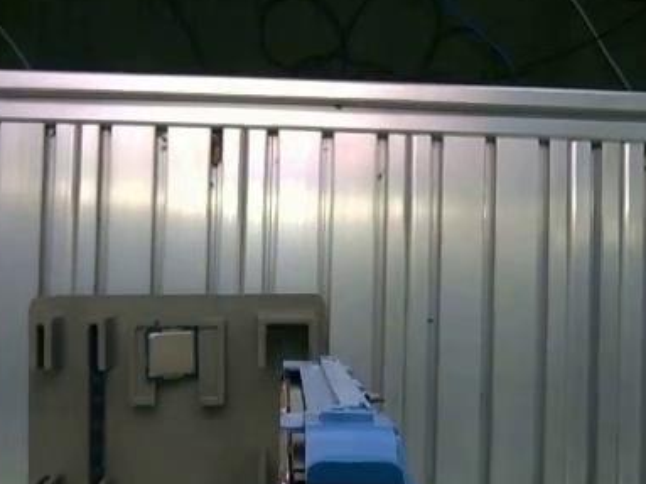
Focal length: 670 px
depth of the point at (x=623, y=115)
[1] 33 centimetres [2] 51 centimetres
Answer:
2
Which is nearer in depth, the point at (x=484, y=177) or the point at (x=19, y=14)?
[1] the point at (x=19, y=14) [2] the point at (x=484, y=177)
Answer:
2
What's the camera's distance to the point at (x=107, y=277)?
[1] 24 centimetres [2] 47 centimetres
Answer:
2
In this picture, how far from the camera is the point at (x=365, y=188)?
[1] 49 centimetres [2] 27 centimetres
Answer:
1
distance camera the point at (x=149, y=328)
[1] 97 centimetres [2] 66 centimetres [3] 45 centimetres
Answer:
3
From where this photo was taken, how far away is the point at (x=456, y=236)?
[1] 49 centimetres [2] 29 centimetres
Answer:
1
